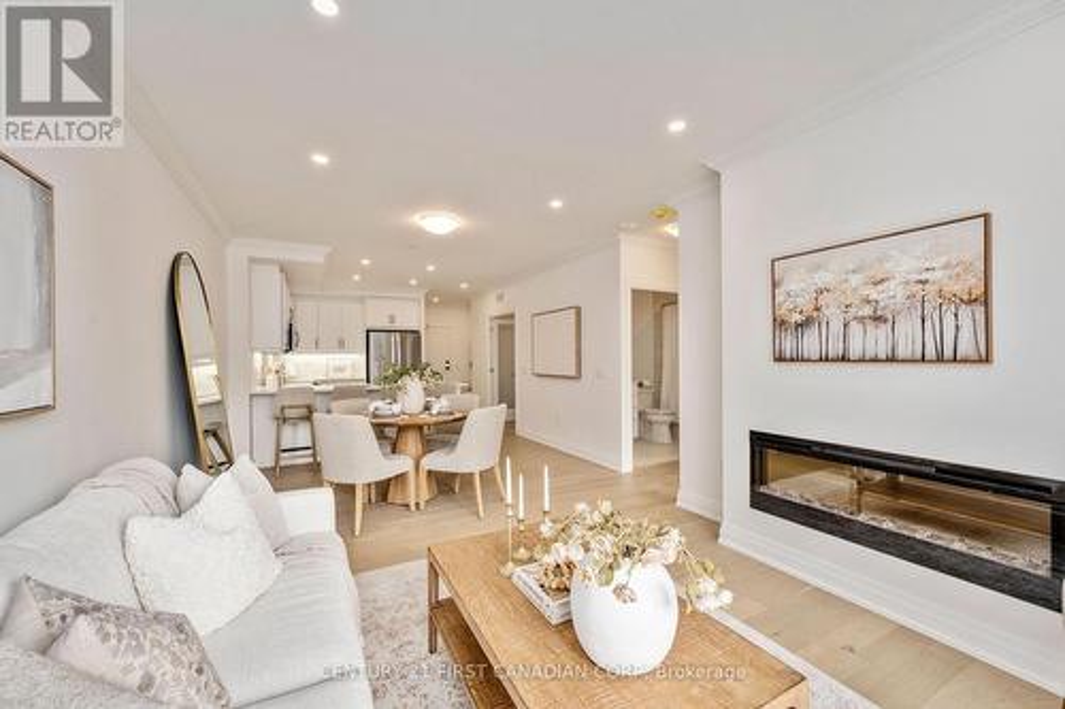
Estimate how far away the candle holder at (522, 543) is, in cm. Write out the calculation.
Edges: (522, 518), (522, 563)
True size ≈ 17.0 cm
Size in the image = 563 − 518 = 45 px
Focal length ≈ 430 px
Distance = focal length × true size ÷ size in the image = 430 × 17.0 ÷ 45 = 162.4 cm
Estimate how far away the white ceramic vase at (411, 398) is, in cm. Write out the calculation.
Edges: (411, 377), (411, 414)
True size ≈ 34.6 cm
Size in the image = 414 − 377 = 37 px
Distance = focal length × true size ÷ size in the image = 430 × 34.6 ÷ 37 = 402.1 cm
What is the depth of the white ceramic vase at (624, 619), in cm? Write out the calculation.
Edges: (638, 564), (638, 676)
True size ≈ 28.3 cm
Size in the image = 676 − 564 = 112 px
Distance = focal length × true size ÷ size in the image = 430 × 28.3 ÷ 112 = 108.7 cm
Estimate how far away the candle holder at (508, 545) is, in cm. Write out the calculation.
Edges: (512, 507), (506, 576)
True size ≈ 25.0 cm
Size in the image = √((512 − 506)² + (576 − 507)²) = 69 px
Distance = focal length × true size ÷ size in the image = 430 × 25.0 ÷ 69 = 155.8 cm
